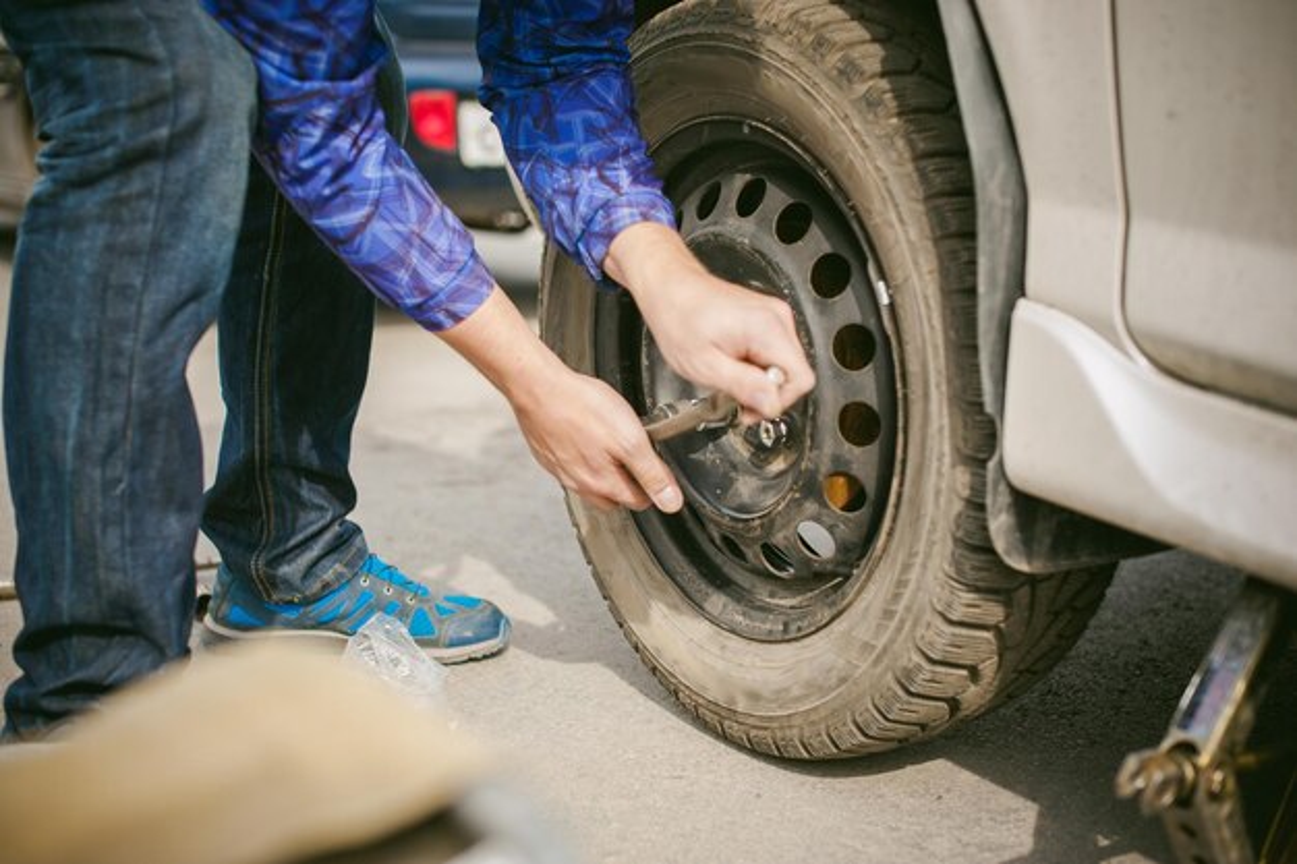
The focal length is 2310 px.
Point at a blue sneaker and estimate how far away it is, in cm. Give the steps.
Position in the image: (357, 608)
Endpoints: (212, 603), (508, 622)
Size in the image = √((508 - 212)² + (622 - 603)²) = 297 px
Actual size ≈ 26.0 cm
Depth = focal length · actual size / size in the image = 2310 · 26.0 / 297 = 202.2 cm
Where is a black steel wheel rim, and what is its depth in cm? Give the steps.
Position in the image: (798, 463)
Endpoints: (757, 123), (782, 637)
Size in the image = √((782 - 757)² + (637 - 123)²) = 515 px
Actual size ≈ 39.3 cm
Depth = focal length · actual size / size in the image = 2310 · 39.3 / 515 = 176.3 cm
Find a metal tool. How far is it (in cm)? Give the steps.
Position in the image: (697, 413)
Endpoints: (647, 432), (784, 380)
Size in the image = √((784 - 647)² + (432 - 380)²) = 147 px
Actual size ≈ 10.7 cm
Depth = focal length · actual size / size in the image = 2310 · 10.7 / 147 = 168.1 cm
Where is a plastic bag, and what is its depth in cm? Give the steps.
Position in the image: (396, 659)
Endpoints: (357, 630), (440, 693)
Size in the image = √((440 - 357)² + (693 - 630)²) = 104 px
Actual size ≈ 8.7 cm
Depth = focal length · actual size / size in the image = 2310 · 8.7 / 104 = 193.2 cm
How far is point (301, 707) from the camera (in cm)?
109.9
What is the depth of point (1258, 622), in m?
1.45
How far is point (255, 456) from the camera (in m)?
1.96
